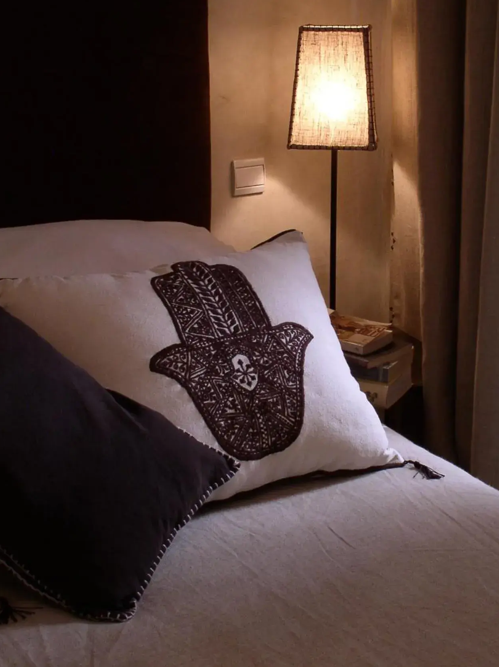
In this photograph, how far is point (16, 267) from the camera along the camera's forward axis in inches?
62.2

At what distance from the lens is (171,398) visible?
4.38 ft

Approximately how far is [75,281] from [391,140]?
4.04 feet

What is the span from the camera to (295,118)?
2.01 metres

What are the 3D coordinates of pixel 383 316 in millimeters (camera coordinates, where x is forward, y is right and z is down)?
(2488, 393, -50)

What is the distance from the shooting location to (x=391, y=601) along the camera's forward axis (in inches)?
45.5

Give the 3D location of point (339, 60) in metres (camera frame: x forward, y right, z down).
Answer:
(1.95, 0.21, -0.63)

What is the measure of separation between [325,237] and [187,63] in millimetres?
644

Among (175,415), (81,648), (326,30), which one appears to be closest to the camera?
(81,648)

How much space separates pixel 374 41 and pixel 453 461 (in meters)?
1.13

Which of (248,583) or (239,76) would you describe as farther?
(239,76)

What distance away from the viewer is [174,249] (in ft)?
5.69

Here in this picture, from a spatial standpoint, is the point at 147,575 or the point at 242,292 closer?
the point at 147,575

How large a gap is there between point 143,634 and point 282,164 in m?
1.42

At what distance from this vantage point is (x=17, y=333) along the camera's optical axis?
4.12 feet

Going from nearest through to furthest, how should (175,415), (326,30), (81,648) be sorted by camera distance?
(81,648) → (175,415) → (326,30)

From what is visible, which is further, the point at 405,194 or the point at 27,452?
the point at 405,194

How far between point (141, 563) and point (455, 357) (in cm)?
117

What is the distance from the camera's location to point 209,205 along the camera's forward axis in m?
2.08

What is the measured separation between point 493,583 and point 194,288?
25.8 inches

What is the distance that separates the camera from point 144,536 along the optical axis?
118 centimetres

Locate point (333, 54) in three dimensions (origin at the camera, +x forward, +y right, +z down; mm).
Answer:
(1948, 194, -646)

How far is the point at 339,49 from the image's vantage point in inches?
76.5
